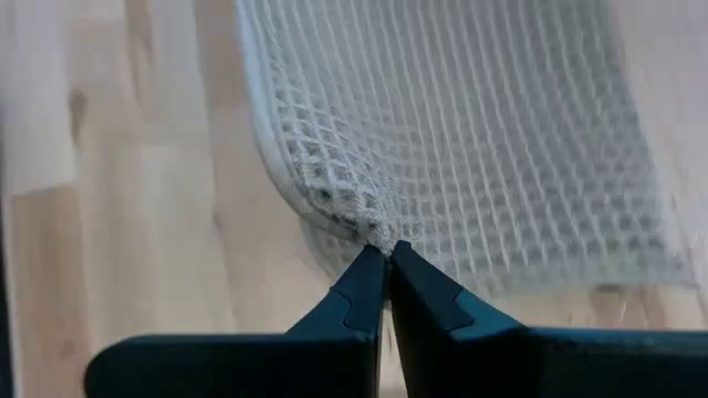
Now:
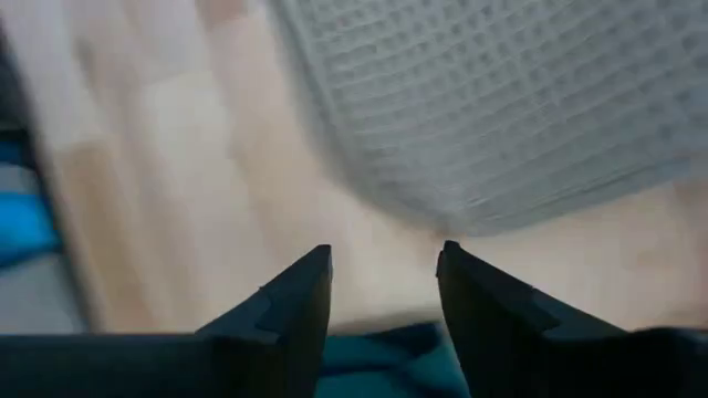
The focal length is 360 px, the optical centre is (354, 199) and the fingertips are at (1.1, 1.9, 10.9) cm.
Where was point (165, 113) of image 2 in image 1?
[152, 174]
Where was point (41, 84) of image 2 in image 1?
[18, 131]
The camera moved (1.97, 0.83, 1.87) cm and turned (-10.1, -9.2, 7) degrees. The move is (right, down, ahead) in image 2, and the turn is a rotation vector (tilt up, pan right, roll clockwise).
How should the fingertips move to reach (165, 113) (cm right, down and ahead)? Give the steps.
Same point in image 1: (152, 174)
Lens distortion: small
Without the rotation = (152, 174) rotated by (10.1, 9.2, -7) degrees = (214, 134)
Shift in x = 214 − 165 = 49 px
Pixels from centre = 214 − 354 = -140 px
Depth = (focal length × move right − pixels from centre × move ahead) / shift = (360 × 1.97 − (-140) × 1.87) / 49 = (709.2 − (-261.8)) / 49 = 971 / 49 = 19.8 cm
Right of the camera = (x − centre x) × depth / focal length = (165 − 354) × 19.8 / 360 = -10.4 cm
Down from the camera = (y − centre y) × depth / focal length = (113 − 199) × 19.8 / 360 = -4.7 cm
Offset = (right, down, depth) − fingertips = (-10.4, -4.7, 19.8) − (1.1, 1.9, 10.9) = (-11.5, -6.6, 8.9) cm
Would closing now pinch that exact spot? no
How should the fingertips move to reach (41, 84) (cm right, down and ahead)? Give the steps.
Same point in image 1: (18, 131)
Lens distortion: small
Without the rotation = (18, 131) rotated by (10.1, 9.2, -7) degrees = (95, 111)
Shift in x = 95 − 41 = 54 px
Pixels from centre = 95 − 354 = -259 px
Depth = (focal length × move right − pixels from centre × move ahead) / shift = (360 × 1.97 − (-259) × 1.87) / 54 = (709.2 − (-484.33)) / 54 = 1193.53 / 54 = 22.1 cm
Right of the camera ≈ -19.5 cm
Down from the camera ≈ -7.1 cm
Offset = (right, down, depth) − fingertips = (-19.5, -7.1, 22.1) − (1.1, 1.9, 10.9) = (-20.6, -9.0, 11.2) cm
Would closing now pinch that exact spot? no
